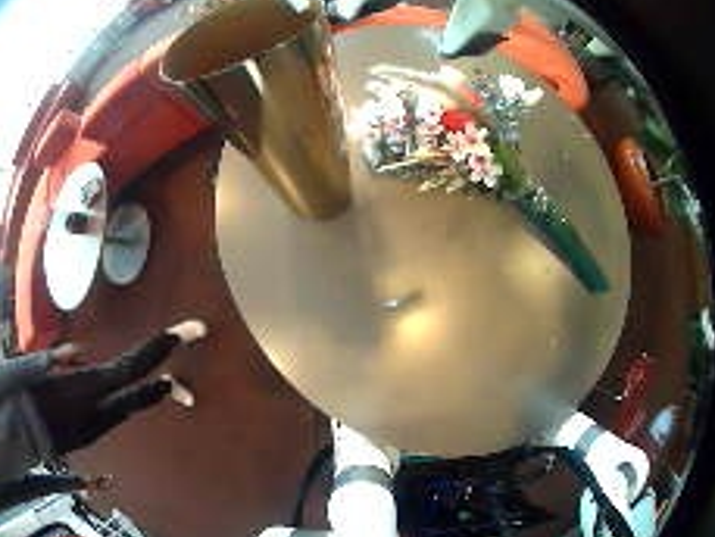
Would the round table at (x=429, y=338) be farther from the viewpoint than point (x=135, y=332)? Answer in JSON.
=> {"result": false}
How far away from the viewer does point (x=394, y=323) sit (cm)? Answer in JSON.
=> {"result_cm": 33.8}
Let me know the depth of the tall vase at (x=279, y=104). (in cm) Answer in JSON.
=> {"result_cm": 13.5}
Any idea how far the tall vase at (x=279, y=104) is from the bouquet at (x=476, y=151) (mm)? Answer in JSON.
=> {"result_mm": 226}
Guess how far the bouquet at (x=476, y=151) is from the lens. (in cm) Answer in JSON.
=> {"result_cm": 25.9}
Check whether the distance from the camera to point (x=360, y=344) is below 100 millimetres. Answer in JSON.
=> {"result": false}
